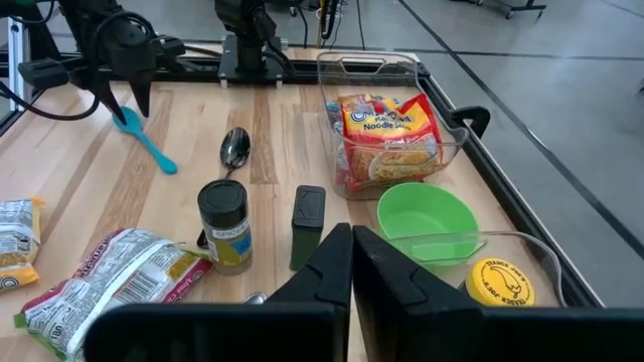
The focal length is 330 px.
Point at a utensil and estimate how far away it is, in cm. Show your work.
Position in the image: (235, 144)
Opposite edges: (220, 153), (249, 153)
Apparent span = 249 - 220 = 29 px
Actual span ~ 4.0 cm
Distance from the camera = focal length * actual span / apparent span = 330 * 4.0 / 29 = 45.5 cm
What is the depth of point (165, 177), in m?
0.453
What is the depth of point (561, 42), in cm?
369.4
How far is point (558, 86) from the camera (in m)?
2.861
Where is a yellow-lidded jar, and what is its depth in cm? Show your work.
Position in the image: (497, 283)
Opposite edges: (465, 282), (529, 282)
Apparent span = 529 - 465 = 64 px
Actual span ~ 4.9 cm
Distance from the camera = focal length * actual span / apparent span = 330 * 4.9 / 64 = 25.3 cm
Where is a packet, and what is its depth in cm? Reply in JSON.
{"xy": [21, 210], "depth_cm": 35.1}
